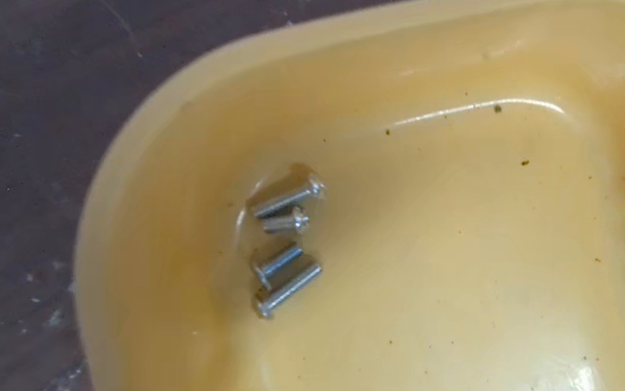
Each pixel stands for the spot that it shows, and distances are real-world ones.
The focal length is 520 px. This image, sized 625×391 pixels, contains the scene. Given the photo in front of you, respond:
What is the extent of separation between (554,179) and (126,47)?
14.8cm

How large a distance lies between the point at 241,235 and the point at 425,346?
71 millimetres

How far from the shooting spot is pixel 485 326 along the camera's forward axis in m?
0.18

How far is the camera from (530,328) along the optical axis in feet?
0.58

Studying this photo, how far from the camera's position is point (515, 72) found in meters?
0.17

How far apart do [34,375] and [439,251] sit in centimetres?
13.0

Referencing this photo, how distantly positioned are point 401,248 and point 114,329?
9.1 centimetres

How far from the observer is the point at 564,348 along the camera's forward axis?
0.17 metres

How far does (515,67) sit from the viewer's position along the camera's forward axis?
0.17 meters

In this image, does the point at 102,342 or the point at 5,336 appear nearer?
the point at 102,342

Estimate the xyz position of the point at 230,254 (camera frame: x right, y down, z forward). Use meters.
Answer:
(-0.024, 0.018, 0.184)

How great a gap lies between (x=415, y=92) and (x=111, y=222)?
0.331 ft

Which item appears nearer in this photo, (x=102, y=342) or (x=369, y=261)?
(x=102, y=342)

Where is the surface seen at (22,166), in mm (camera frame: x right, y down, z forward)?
(-84, -8, 191)

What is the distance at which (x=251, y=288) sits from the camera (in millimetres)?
184

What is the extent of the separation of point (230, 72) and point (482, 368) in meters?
0.13

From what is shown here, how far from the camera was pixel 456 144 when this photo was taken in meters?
0.18

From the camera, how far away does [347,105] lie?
6.95 inches

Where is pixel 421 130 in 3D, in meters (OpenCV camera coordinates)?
(0.039, -0.021, 0.180)

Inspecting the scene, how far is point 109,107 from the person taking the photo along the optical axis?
189 millimetres

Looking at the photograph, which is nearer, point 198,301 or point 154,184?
point 154,184
